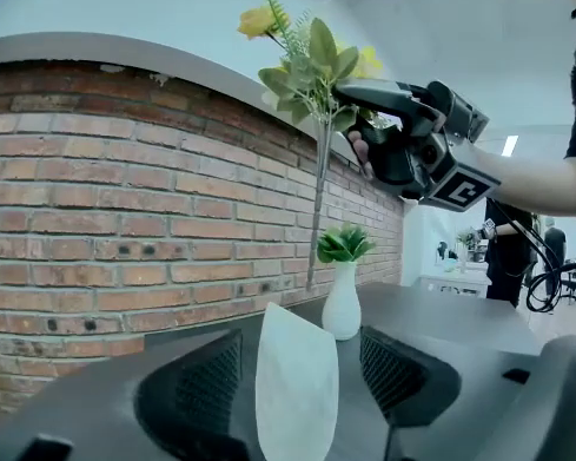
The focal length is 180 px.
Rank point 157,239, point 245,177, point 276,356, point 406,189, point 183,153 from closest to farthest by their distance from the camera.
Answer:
point 276,356, point 406,189, point 157,239, point 183,153, point 245,177

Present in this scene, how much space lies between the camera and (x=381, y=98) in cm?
13.8

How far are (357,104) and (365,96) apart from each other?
1.2 centimetres

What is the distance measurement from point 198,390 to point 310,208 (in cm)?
71.5

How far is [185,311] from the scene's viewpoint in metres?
0.428

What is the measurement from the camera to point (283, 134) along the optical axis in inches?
25.79

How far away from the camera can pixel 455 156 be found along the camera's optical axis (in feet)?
0.348

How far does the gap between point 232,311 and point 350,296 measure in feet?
1.168

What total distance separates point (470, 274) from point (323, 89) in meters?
2.016

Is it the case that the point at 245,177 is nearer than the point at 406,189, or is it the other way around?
the point at 406,189

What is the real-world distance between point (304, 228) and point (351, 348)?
0.468 metres

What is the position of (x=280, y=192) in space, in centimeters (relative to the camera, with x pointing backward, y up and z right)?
(-64.5, 13.7, -2.7)

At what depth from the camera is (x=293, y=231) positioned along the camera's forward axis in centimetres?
67.6

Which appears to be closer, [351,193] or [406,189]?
[406,189]

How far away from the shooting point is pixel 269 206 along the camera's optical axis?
61.3 cm

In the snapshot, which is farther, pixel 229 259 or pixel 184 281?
pixel 229 259

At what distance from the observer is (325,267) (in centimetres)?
78.7

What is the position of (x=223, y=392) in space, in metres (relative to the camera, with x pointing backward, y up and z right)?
(-0.063, -0.074, -0.032)

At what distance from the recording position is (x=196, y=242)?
1.516 feet

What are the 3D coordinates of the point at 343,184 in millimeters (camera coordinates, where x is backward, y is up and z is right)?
(-893, 245, 286)

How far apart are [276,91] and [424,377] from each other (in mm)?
240

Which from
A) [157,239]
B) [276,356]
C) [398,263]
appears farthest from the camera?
[398,263]

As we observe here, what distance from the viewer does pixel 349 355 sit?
0.328 m
